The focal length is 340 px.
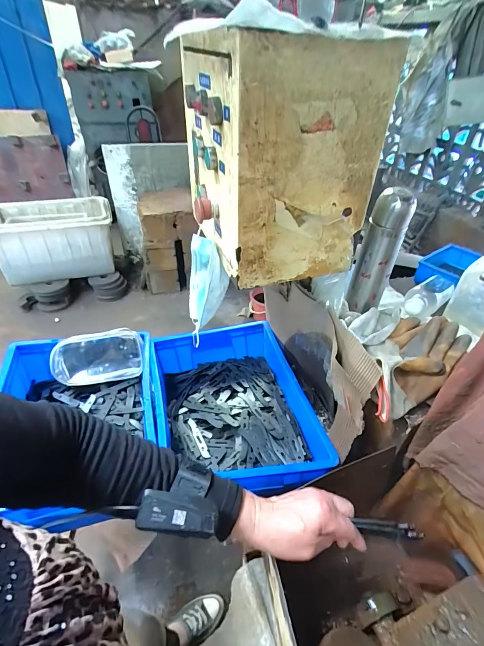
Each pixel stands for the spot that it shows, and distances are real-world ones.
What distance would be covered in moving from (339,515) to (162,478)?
200 mm

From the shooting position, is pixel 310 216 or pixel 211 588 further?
pixel 211 588

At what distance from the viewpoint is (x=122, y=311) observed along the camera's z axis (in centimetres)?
216.5

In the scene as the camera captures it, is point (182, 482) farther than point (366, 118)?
No

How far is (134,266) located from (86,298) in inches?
16.29

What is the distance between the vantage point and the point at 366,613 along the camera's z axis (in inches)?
17.66

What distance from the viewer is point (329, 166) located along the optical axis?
44.1cm

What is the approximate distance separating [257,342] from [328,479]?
0.48 m

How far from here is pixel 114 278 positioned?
2252 millimetres

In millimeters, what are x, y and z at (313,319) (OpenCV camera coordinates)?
(137, -5, 653)

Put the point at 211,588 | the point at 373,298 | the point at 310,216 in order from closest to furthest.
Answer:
the point at 310,216
the point at 373,298
the point at 211,588

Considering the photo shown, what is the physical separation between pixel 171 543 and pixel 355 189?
3.945ft

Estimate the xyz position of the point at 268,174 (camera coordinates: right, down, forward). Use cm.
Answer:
(3.2, -18.0, 42.3)

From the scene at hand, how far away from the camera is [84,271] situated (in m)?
2.16

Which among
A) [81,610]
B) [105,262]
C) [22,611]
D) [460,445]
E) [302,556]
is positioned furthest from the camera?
[105,262]

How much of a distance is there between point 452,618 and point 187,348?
0.68 m

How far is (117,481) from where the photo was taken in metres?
0.32

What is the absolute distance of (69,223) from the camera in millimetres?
1951

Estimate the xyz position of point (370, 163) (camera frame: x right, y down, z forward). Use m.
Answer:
(0.169, -0.209, 0.454)

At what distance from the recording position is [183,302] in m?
2.20

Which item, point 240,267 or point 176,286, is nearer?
point 240,267

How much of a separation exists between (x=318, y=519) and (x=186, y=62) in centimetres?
61.3

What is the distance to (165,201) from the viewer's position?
6.757ft
